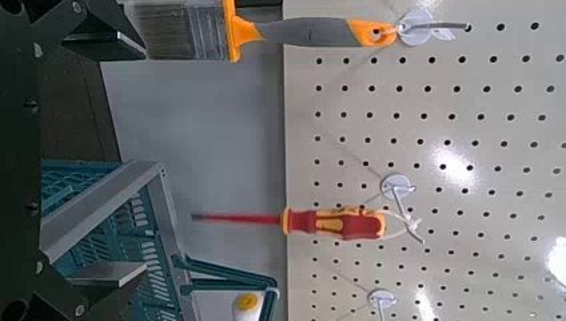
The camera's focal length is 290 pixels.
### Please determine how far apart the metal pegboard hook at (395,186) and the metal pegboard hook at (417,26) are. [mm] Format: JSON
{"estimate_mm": 174}

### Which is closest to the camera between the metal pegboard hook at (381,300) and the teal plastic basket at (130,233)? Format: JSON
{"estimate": "teal plastic basket"}

